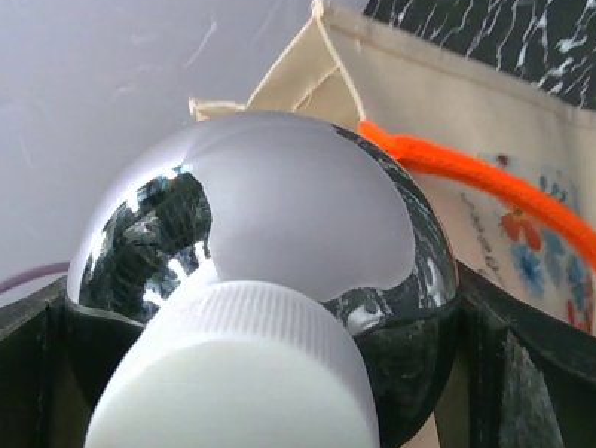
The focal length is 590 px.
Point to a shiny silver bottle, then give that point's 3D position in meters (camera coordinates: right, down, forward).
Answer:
(260,237), at (-0.006, 0.002, 0.096)

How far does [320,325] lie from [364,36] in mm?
223

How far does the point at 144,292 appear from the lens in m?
0.099

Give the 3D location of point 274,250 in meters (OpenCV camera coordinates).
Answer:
(-0.004, 0.004, 0.096)

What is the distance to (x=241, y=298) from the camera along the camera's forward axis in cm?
7.9

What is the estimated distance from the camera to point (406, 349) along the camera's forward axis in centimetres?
10.1

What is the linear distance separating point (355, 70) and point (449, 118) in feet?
0.216

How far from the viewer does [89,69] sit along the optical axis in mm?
600

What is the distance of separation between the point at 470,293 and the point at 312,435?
53mm

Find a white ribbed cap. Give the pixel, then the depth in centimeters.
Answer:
[232, 430], 7.1 centimeters

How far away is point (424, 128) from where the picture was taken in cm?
28.2

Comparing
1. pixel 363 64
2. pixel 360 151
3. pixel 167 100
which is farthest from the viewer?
pixel 167 100

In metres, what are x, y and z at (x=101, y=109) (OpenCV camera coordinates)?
(-0.212, -0.124, 0.630)

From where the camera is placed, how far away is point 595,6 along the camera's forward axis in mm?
429

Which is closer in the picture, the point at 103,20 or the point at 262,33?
the point at 103,20

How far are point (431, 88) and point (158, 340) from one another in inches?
10.06

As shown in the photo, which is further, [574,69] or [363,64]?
[574,69]

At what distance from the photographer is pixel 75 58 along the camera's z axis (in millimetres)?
588

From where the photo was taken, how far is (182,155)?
105 millimetres
